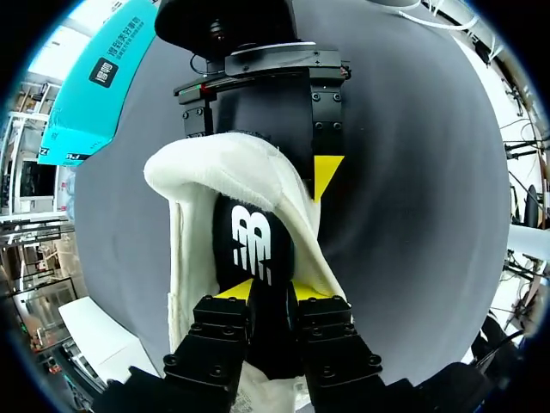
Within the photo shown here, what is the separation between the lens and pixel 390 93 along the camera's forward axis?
0.429 ft

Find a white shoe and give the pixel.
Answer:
(296,233)

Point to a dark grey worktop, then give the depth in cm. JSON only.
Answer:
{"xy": [412, 215], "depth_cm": 13.5}

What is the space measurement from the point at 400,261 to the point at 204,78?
234 millimetres

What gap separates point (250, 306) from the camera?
0.09 meters

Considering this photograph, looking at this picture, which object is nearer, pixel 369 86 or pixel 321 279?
pixel 321 279

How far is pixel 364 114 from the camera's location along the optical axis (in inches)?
5.48

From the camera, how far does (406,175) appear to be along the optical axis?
13.4 centimetres

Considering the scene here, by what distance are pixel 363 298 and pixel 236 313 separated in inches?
5.27

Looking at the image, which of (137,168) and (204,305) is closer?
(204,305)

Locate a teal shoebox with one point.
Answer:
[86,89]

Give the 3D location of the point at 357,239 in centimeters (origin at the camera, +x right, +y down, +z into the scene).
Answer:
(7.4, 2.5, 14.7)

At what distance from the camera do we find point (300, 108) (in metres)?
0.15

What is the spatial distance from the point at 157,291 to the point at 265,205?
0.783ft

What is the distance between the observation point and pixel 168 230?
7.36 inches

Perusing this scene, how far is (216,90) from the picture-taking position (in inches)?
4.86

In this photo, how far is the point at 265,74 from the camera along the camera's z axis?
0.10m

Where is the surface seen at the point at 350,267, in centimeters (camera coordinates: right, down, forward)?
(7.0, 5.1, 14.9)

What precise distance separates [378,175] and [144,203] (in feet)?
0.88

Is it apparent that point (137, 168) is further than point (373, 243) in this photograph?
Yes

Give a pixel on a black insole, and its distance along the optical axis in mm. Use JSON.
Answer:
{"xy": [255, 245], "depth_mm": 129}
